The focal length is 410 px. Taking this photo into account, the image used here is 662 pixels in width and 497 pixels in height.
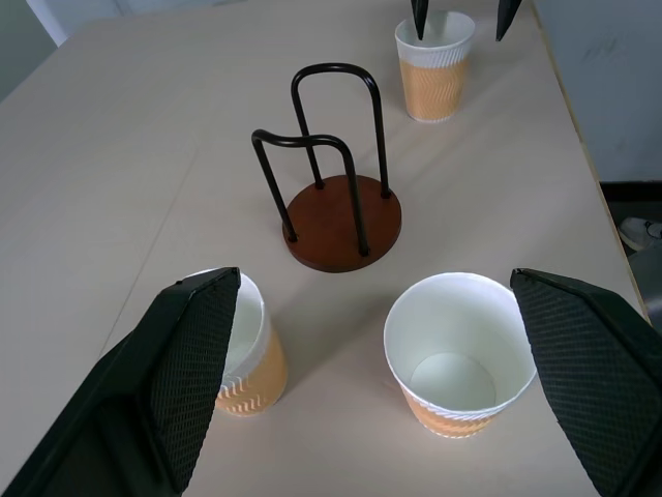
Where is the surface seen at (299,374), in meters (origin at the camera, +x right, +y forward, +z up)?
(-0.023, 0.285, -0.087)

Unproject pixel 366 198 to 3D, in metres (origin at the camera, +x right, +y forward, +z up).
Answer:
(0.031, 0.361, 0.046)

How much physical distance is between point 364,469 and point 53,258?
0.349 m

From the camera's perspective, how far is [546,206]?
32.8 cm

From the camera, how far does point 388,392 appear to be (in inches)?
10.58

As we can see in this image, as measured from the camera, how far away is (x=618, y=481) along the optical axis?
0.066m

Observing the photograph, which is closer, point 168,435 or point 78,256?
point 168,435

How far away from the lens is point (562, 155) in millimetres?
354

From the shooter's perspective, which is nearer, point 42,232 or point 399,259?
point 399,259

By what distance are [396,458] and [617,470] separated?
7.85 inches

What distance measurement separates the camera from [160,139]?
47.7cm

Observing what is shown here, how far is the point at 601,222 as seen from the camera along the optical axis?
1.011 feet

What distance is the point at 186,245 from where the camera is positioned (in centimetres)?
37.0

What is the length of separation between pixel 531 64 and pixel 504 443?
39.1 cm

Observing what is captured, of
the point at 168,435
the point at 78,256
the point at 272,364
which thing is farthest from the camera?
the point at 78,256

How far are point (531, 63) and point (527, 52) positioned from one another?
24 millimetres

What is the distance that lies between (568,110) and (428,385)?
0.307 meters

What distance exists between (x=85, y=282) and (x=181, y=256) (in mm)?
93

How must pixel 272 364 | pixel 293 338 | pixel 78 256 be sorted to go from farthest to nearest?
pixel 78 256 > pixel 293 338 > pixel 272 364

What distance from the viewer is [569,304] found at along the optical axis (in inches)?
3.12

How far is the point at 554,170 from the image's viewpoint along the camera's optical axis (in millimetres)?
347

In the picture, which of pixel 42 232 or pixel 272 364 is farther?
pixel 42 232

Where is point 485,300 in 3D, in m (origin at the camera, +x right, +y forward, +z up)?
(0.082, 0.217, -0.027)
